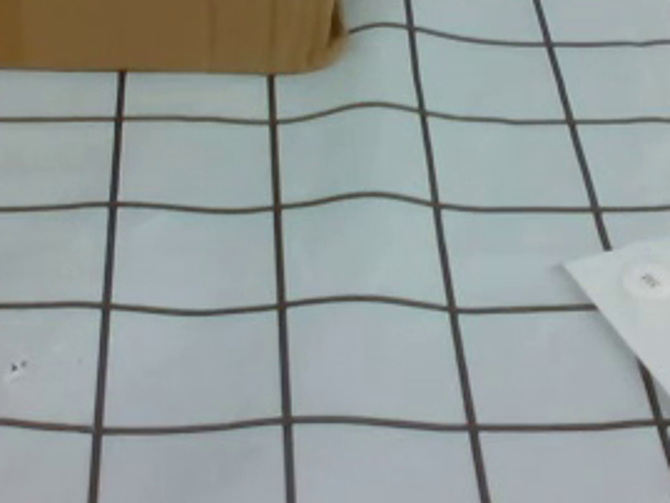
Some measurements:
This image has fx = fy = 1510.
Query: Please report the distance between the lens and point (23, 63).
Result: 49.2 centimetres
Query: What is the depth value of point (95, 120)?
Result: 48.0 centimetres
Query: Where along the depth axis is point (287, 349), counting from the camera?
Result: 42.1 centimetres
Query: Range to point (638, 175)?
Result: 48.3 centimetres
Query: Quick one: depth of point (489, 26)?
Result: 52.9 centimetres
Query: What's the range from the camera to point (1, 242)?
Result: 44.1 centimetres
